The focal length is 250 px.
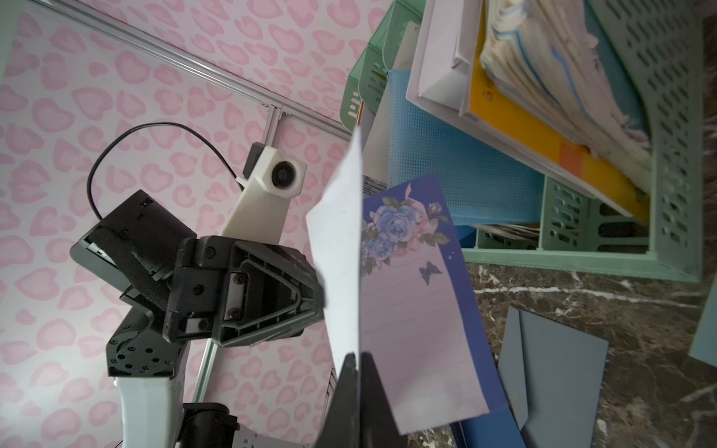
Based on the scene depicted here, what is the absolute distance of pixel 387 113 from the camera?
0.30 m

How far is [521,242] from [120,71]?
93.2 cm

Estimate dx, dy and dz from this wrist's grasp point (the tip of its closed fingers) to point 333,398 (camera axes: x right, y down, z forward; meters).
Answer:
(-0.007, -0.005, -0.024)

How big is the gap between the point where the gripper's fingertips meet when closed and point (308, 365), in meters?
0.85

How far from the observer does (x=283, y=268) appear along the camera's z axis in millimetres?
156

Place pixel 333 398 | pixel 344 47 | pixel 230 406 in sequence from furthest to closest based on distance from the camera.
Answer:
pixel 230 406
pixel 344 47
pixel 333 398

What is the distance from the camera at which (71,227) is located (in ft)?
1.99

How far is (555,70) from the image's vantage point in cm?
15.1

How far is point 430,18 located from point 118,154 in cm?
78.3

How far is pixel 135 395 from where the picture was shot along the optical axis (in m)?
0.27

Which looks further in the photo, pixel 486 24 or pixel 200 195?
pixel 200 195

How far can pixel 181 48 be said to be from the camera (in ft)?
2.08

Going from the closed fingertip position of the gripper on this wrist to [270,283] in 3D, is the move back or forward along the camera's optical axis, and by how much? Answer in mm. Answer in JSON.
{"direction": "forward", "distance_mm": 74}

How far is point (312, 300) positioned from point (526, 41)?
18.0 cm

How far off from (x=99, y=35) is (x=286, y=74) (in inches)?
17.59

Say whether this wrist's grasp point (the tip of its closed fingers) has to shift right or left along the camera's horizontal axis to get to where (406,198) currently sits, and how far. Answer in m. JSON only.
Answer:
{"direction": "right", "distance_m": 0.036}

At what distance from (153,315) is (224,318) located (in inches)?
4.51

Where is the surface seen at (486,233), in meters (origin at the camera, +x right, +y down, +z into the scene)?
(0.184, 0.011, 0.353)

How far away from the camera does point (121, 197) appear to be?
0.64 meters

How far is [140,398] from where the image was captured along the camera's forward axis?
270 millimetres

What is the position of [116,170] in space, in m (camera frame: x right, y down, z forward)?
(-0.604, -0.129, 0.632)

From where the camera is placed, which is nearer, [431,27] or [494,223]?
[431,27]

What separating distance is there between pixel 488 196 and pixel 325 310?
0.740 feet

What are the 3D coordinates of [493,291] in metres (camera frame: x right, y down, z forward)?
(0.218, 0.099, 0.399)

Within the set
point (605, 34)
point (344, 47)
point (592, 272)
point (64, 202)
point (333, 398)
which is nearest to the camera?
point (333, 398)

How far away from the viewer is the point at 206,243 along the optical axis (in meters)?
0.16

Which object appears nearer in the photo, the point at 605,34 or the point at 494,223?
the point at 605,34
